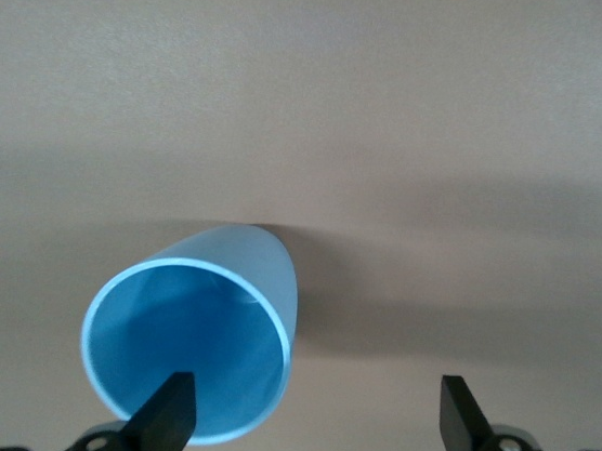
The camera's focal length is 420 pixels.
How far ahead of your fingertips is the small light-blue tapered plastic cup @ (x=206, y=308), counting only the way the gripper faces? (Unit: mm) 82 mm
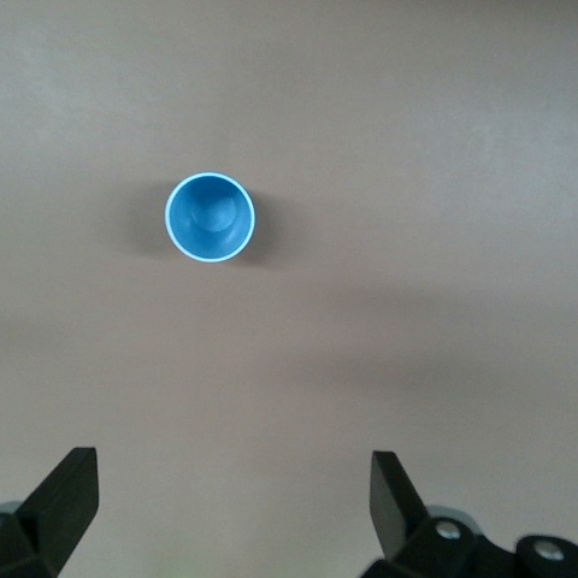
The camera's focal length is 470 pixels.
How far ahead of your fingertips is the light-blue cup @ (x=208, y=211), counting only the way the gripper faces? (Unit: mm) 363 mm
